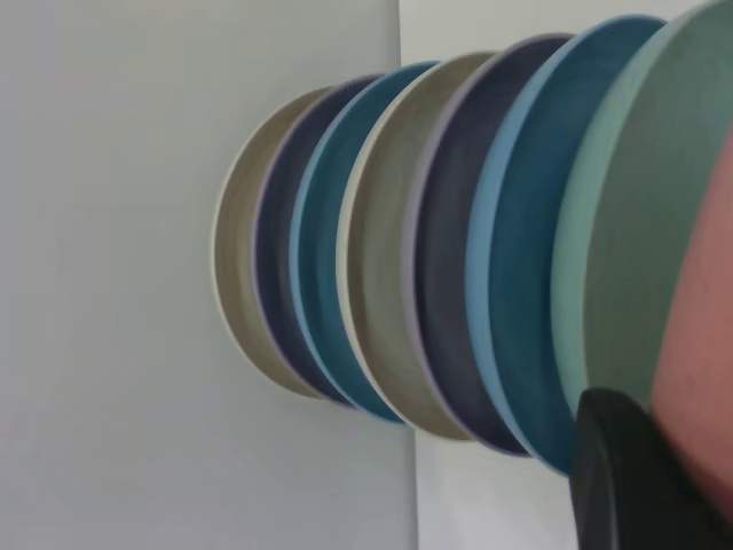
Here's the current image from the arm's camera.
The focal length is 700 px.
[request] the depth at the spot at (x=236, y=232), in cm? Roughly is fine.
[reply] 40 cm.
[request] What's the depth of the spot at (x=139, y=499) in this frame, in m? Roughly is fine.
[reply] 0.44 m.
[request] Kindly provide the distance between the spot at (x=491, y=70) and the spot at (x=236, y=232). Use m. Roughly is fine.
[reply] 0.17 m.
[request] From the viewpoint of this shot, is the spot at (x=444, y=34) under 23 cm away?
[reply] No.
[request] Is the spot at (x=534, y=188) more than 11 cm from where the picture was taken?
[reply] Yes.
